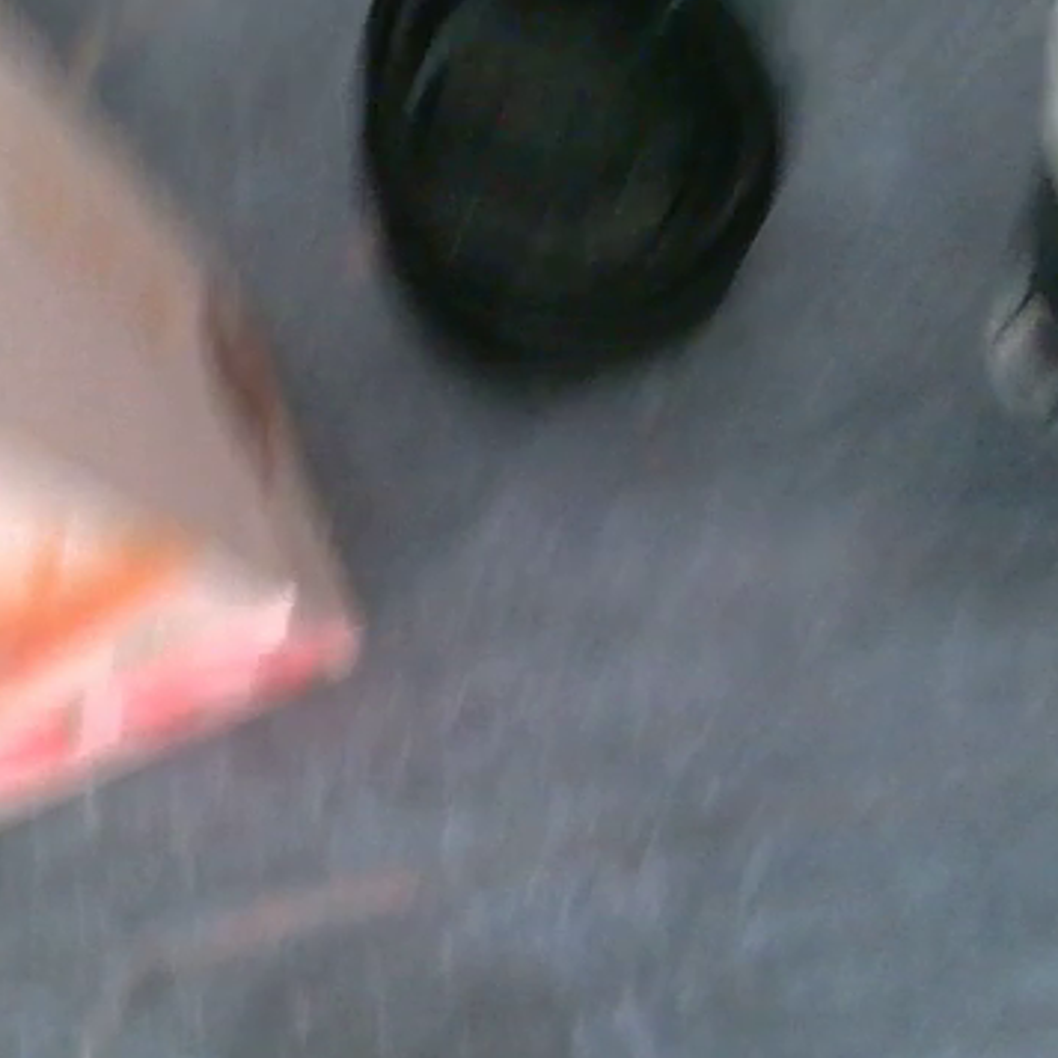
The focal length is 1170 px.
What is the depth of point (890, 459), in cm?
27.1
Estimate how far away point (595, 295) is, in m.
0.261
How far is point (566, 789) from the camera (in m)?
0.280
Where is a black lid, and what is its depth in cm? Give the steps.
Location: (569, 144)
Endpoints: (372, 179), (774, 179)
Apparent size = 774 - 372 = 402 px
Real size ~ 8.6 cm
Depth = focal length * real size / apparent size = 1170 * 8.6 / 402 = 25.0 cm
